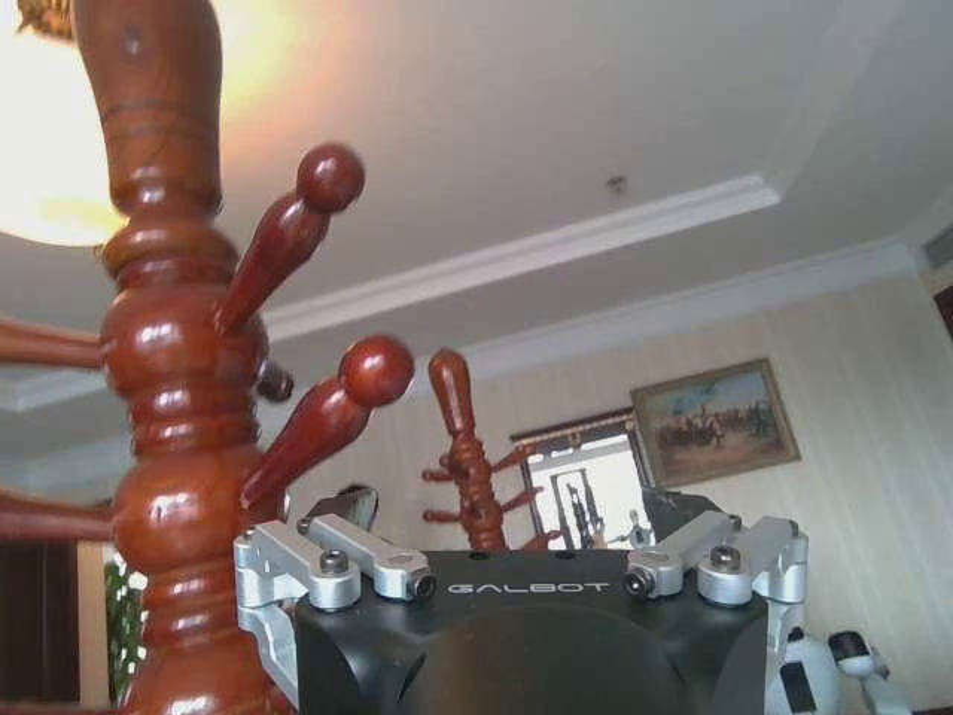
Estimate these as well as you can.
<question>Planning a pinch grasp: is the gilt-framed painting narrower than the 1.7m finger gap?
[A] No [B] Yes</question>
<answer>B</answer>
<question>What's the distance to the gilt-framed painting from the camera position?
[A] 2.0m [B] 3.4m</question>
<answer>B</answer>
